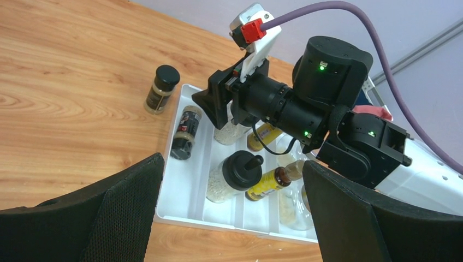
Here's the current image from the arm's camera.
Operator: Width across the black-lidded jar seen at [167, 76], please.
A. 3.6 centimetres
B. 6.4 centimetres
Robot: A
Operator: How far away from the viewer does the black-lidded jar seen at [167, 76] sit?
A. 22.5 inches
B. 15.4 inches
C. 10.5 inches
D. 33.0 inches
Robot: B
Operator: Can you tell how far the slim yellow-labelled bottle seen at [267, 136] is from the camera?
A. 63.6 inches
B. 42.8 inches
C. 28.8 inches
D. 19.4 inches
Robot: D
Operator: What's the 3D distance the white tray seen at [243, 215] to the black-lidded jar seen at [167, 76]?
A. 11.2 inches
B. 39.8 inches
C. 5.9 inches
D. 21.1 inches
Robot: A
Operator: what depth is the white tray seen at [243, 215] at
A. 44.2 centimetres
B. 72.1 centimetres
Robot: A
